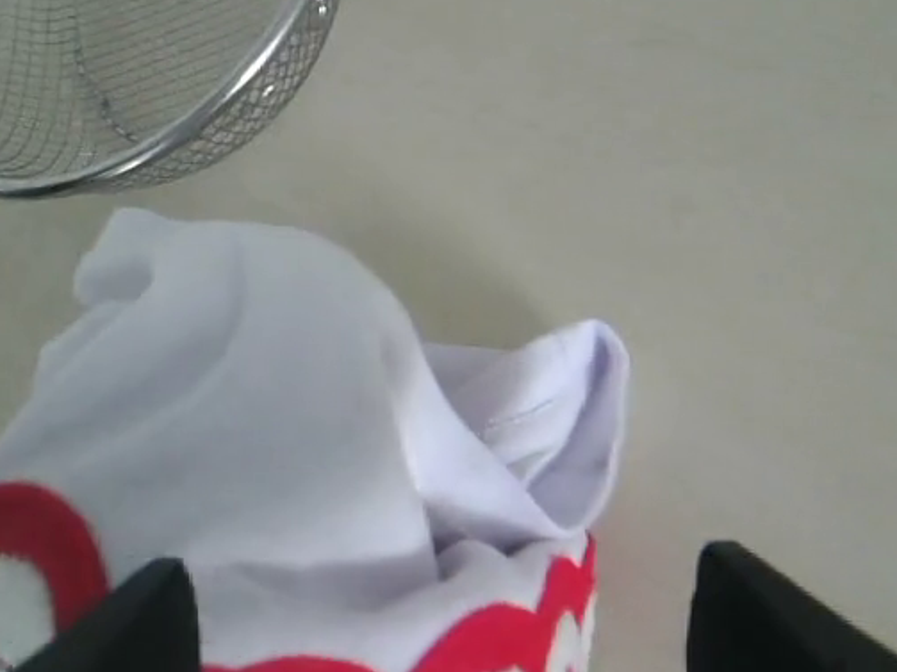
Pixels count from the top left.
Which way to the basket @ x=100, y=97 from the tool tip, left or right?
left
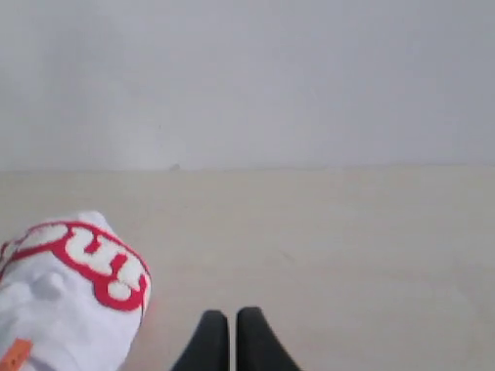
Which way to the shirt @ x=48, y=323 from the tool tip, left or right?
left
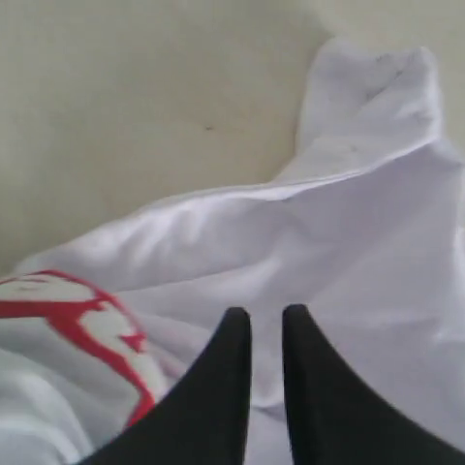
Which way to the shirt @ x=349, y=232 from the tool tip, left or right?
right
